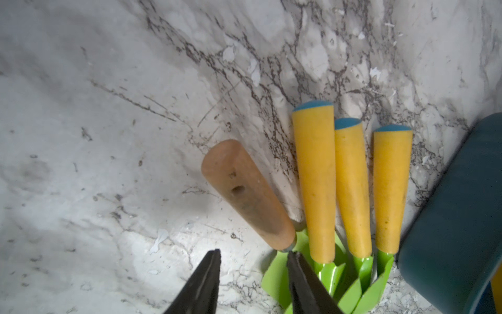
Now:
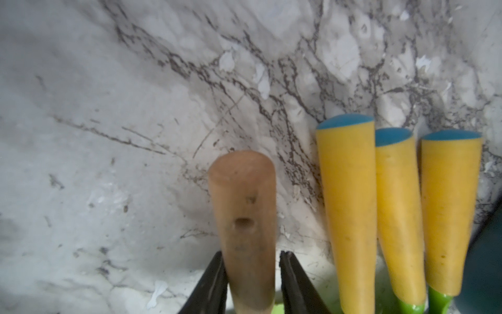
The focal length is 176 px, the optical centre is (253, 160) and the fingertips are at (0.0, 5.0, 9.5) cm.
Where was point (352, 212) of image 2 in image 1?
[316, 175]
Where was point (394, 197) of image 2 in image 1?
[347, 169]
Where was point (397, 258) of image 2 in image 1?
[350, 219]
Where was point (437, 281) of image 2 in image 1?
[382, 243]
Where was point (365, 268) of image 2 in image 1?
[326, 218]
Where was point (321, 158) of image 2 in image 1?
[296, 135]
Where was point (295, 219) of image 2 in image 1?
[275, 187]
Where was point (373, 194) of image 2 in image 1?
[332, 163]
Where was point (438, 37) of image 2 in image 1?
[386, 54]
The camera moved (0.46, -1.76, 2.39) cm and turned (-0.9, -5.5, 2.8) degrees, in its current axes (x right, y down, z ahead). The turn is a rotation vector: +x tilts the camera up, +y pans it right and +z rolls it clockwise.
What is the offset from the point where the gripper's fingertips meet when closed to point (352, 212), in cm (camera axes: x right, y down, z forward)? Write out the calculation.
In image 1: (316, 175)
Lens distortion: small
Without the rotation = (316, 175) rotated by (0.9, 5.5, -2.8) degrees = (336, 169)
Disparity in y = 169 - 212 = -43 px
Pixels from centre = 169 - 160 = 9 px
Depth = (focal length · move down - pixels from centre · move ahead) / disparity = (176 · (-1.76) - 9 · 2.39) / (-43) = (-309.76 - 21.51) / (-43) = -331.27 / (-43) = 7.7 cm
Right of the camera ≈ 4.3 cm
Down from the camera ≈ 2.1 cm
Offset = (right, down, depth) - fingertips = (4.3, 2.1, 7.7) - (0.0, 5.0, 9.5) = (4.3, -2.9, -1.8) cm
Between the fingers? no
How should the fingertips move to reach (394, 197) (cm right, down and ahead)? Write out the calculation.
In image 1: (347, 169)
Lens distortion: small
Without the rotation = (347, 169) rotated by (0.9, 5.5, -2.8) degrees = (370, 161)
Disparity in y = 161 - 197 = -36 px
Pixels from centre = 161 - 160 = 1 px
Depth = (focal length · move down - pixels from centre · move ahead) / disparity = (176 · (-1.76) - 1 · 2.39) / (-36) = (-309.76 - 2.39) / (-36) = -312.15 / (-36) = 8.7 cm
Right of the camera = (x - centre x) · depth / focal length = (394 - 253) · 8.7 / 176 = 7.0 cm
Down from the camera = (y - centre y) · depth / focal length = (197 - 160) · 8.7 / 176 = 1.8 cm
Offset = (right, down, depth) - fingertips = (7.0, 1.8, 8.7) - (0.0, 5.0, 9.5) = (7.0, -3.2, -0.8) cm
Between the fingers? no
